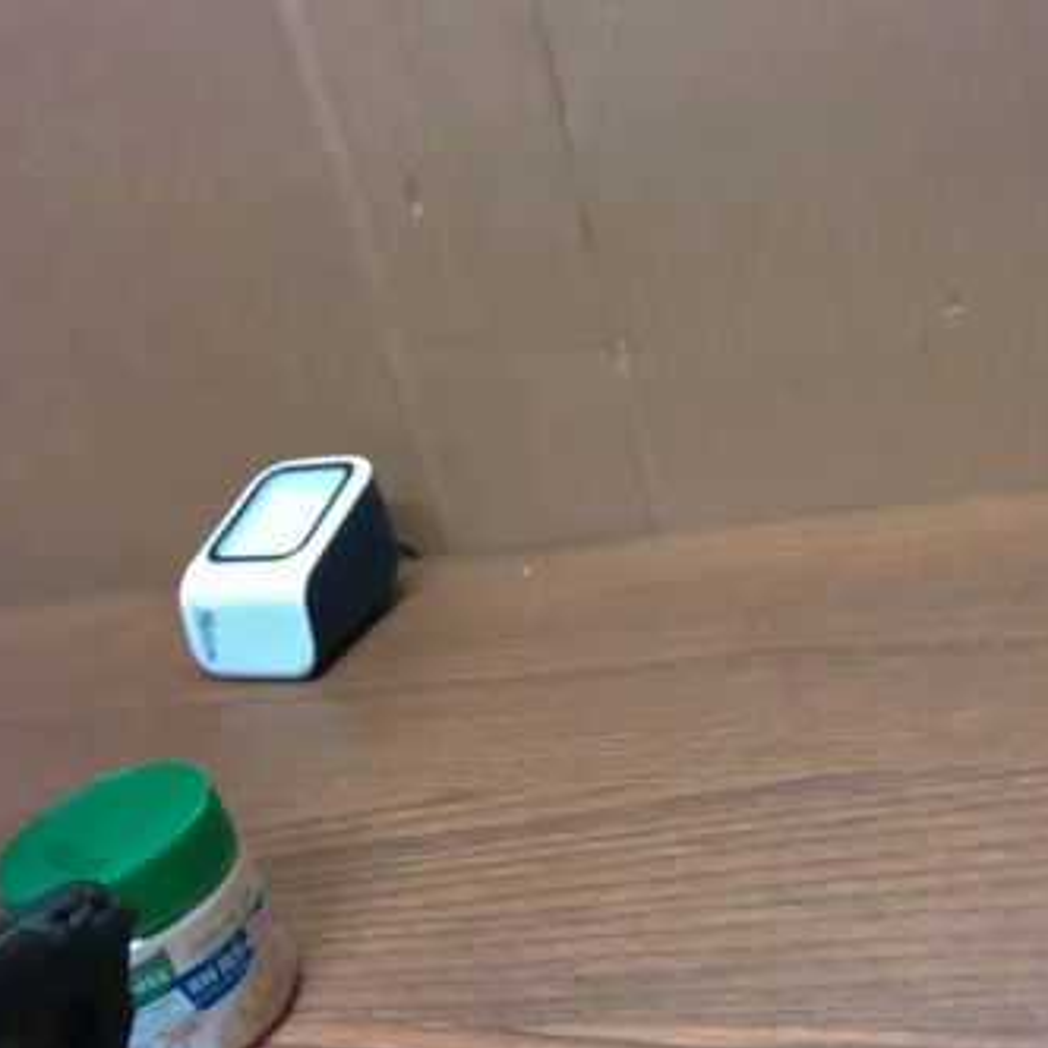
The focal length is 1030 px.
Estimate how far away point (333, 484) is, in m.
0.605
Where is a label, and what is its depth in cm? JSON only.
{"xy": [216, 964], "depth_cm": 32.0}
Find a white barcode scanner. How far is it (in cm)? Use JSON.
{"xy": [285, 588], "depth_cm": 55.1}
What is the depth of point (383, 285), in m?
0.626
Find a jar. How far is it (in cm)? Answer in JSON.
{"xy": [140, 834], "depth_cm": 31.3}
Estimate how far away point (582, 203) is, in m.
0.581
